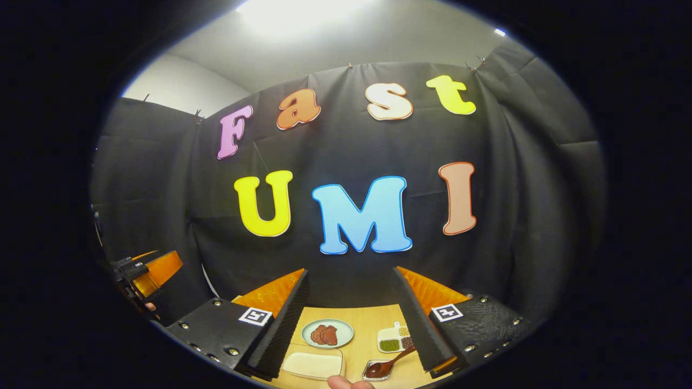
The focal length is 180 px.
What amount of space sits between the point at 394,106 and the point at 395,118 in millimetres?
68

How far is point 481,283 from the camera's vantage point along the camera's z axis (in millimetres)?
526

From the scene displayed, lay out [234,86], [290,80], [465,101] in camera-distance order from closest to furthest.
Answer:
[465,101] → [290,80] → [234,86]

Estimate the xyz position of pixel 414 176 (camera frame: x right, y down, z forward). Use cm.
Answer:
(24.5, -8.7, 59.3)

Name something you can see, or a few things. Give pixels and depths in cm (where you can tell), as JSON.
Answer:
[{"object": "pale round plate", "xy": [326, 332]}, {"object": "small white divided dish", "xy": [394, 339]}, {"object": "flat cream rectangular tray", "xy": [313, 363]}, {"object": "wooden table", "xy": [367, 324], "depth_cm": 52.6}]

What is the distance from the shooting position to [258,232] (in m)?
0.683

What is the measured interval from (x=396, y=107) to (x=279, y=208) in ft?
2.233

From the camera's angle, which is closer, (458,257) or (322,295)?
(458,257)

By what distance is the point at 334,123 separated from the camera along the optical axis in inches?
25.36

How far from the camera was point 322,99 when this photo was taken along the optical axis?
0.656 meters

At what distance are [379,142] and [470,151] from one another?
0.386 meters

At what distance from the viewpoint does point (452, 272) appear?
1.918 feet

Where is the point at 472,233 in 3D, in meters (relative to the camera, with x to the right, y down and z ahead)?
(0.508, 0.165, 0.557)

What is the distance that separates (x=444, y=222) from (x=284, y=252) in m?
0.662

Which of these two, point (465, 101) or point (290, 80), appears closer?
point (465, 101)

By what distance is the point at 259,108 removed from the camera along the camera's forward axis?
691 mm

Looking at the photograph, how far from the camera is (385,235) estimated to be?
2.002 feet

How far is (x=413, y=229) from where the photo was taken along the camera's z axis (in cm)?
59.6
